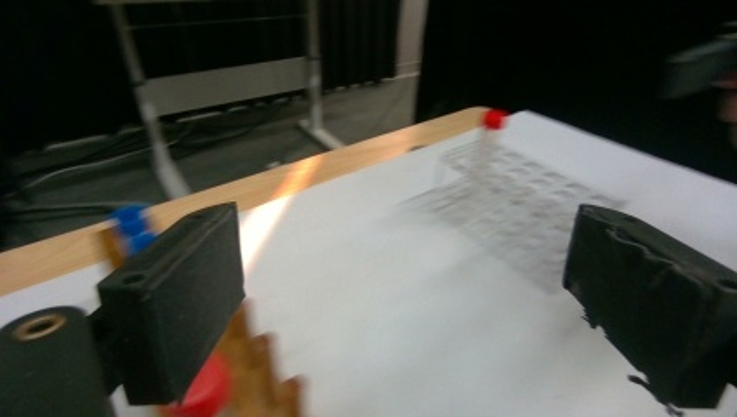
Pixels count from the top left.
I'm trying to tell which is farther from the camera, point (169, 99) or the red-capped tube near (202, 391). point (169, 99)
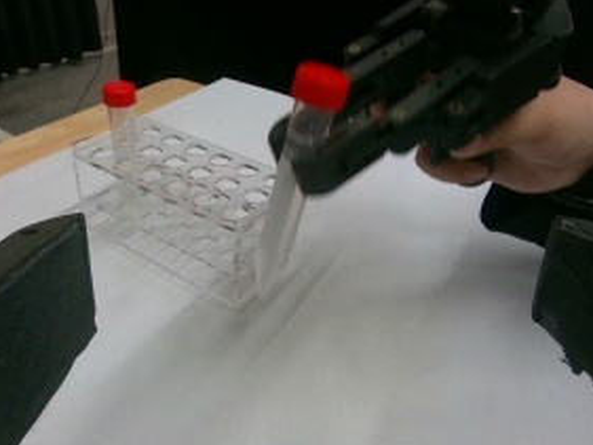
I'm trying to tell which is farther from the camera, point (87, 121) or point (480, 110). point (87, 121)
